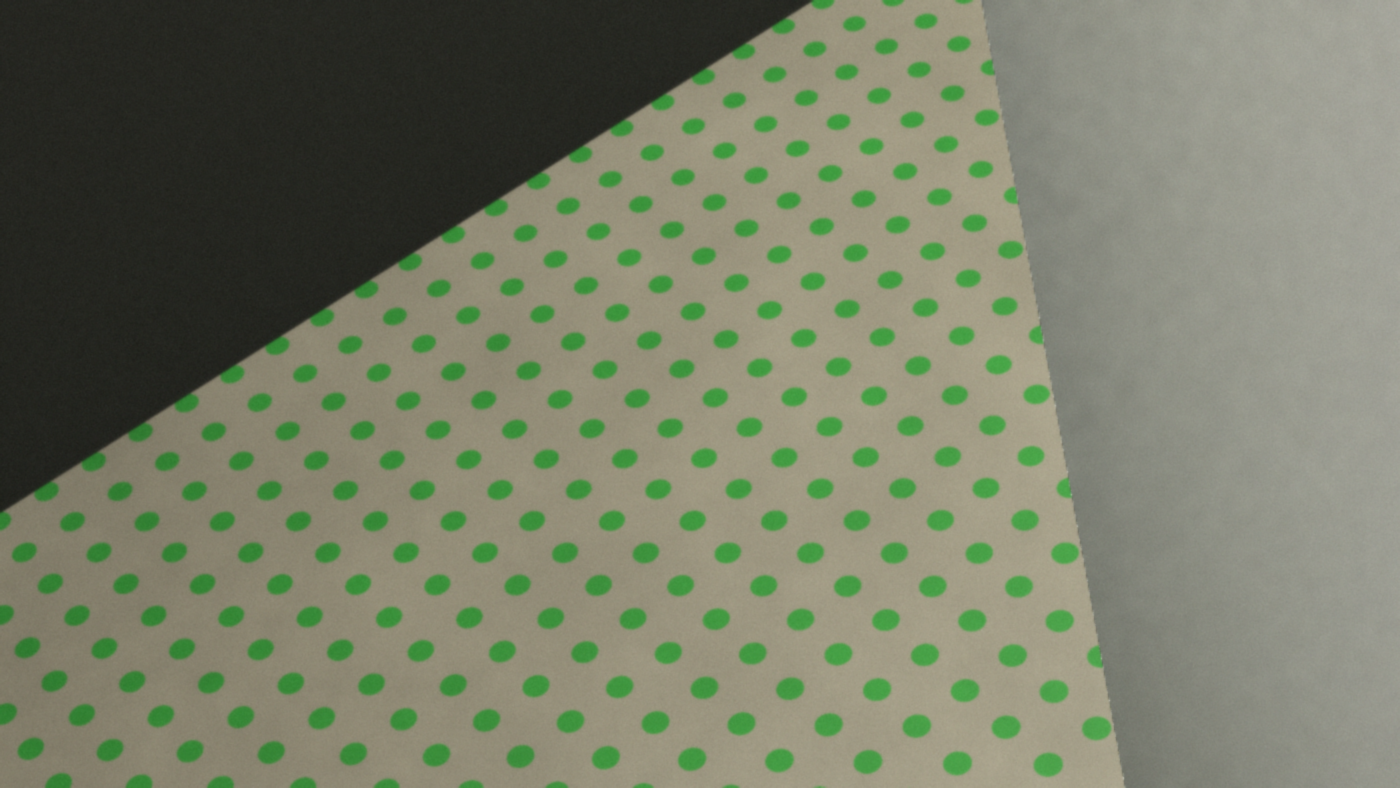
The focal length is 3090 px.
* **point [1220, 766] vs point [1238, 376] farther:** point [1220, 766]
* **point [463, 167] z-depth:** 43 inches
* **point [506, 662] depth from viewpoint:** 38 inches
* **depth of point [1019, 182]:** 12 inches
